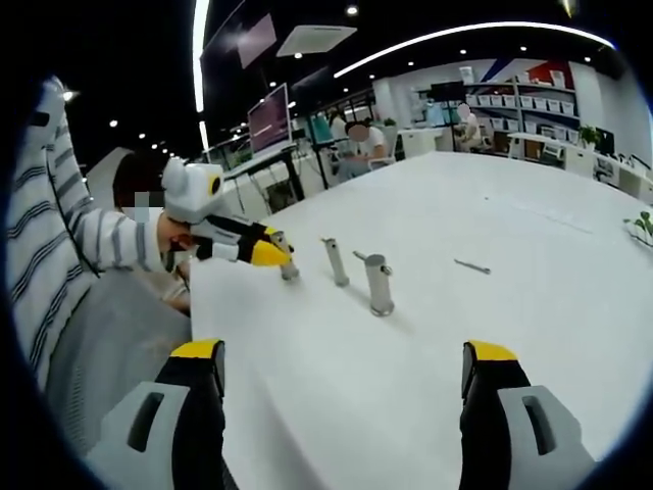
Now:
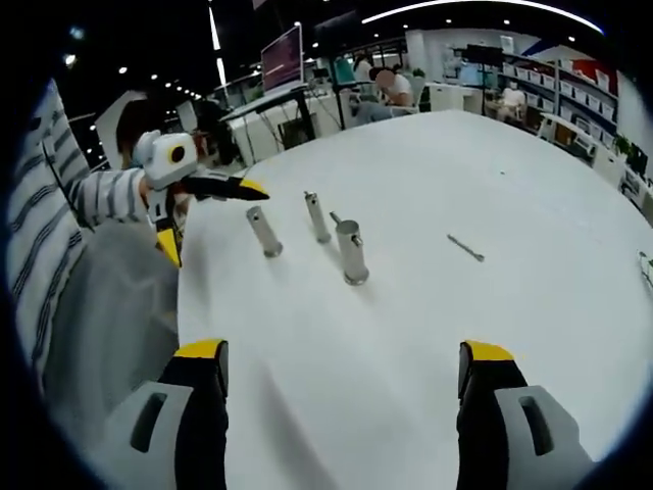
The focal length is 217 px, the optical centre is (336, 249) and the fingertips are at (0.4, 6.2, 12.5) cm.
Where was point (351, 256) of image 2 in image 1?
[378, 289]
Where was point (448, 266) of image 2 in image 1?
[460, 284]
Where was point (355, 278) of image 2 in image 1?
[382, 309]
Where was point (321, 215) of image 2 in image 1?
[340, 260]
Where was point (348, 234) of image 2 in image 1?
[377, 265]
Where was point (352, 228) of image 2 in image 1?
[379, 260]
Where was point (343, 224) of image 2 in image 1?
[369, 258]
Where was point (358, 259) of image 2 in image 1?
[385, 291]
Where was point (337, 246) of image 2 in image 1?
[363, 282]
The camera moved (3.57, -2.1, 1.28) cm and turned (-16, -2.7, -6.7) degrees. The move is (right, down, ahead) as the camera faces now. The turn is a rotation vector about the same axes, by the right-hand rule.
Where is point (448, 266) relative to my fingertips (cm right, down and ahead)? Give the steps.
In image 1: (460, 284)
Lens distortion: too large to triangulate
Depth by eye ≈ 20.3 cm
Right of the camera ≈ 11.5 cm
Down from the camera ≈ 1.7 cm
From the fingertips = (right, down, depth) − fingertips = (11.5, 1.7, 20.3) − (0.4, 6.2, 12.5) = (11.1, -4.5, 7.8) cm
If I closed now, would that point be between the fingertips? no
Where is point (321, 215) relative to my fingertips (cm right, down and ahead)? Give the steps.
In image 1: (340, 260)
Lens distortion: small
Corrected for the turn = (340, 260) rotated by (16, 2.7, 6.7) degrees = (353, 200)
Disparity in x = 353 − 321 = 32 px
Pixels from centre = 353 − 336 = 17 px
Depth = (focal length × move right − pixels from centre × move ahead) ÷ disparity = (217 × 3.57 − 17 × 1.28) ÷ 32 = (774.69 − 21.76) ÷ 32 = 752.93 ÷ 32 = 23.5 cm
Right of the camera = (x − centre x) × depth ÷ focal length = (321 − 336) × 23.5 ÷ 217 = -1.6 cm
Down from the camera = (y − centre y) × depth ÷ focal length = (215 − 249) × 23.5 ÷ 217 = -3.7 cm
From the fingertips = (right, down, depth) − fingertips = (-1.6, -3.7, 23.5) − (0.4, 6.2, 12.5) = (-2.0, -9.9, 11.0) cm
If I closed now, would that point be between the fingertips? no
